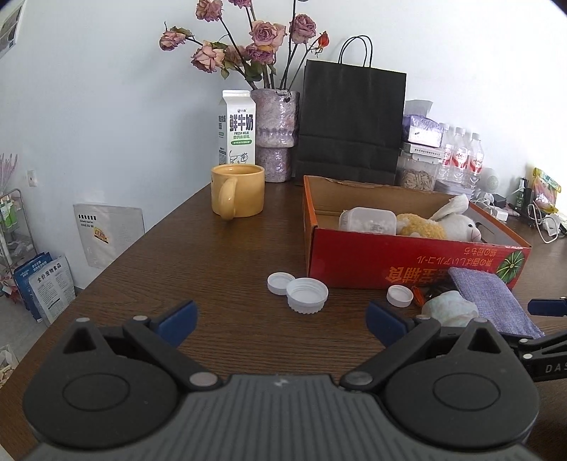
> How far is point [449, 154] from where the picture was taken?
Around 62.6 cm
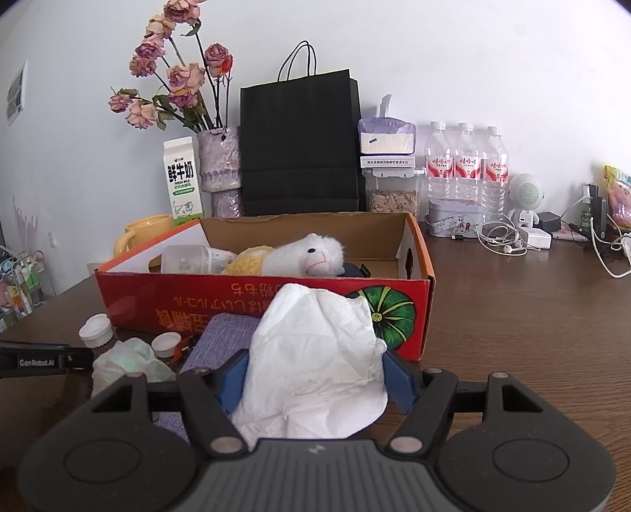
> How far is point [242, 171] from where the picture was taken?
Around 64.5 cm
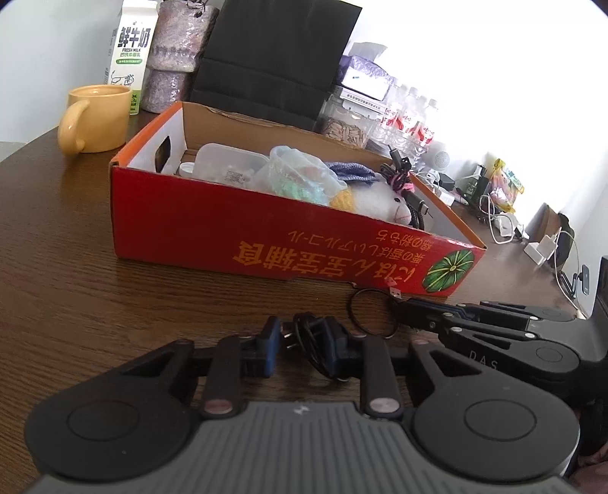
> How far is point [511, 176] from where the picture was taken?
Around 74.9 cm
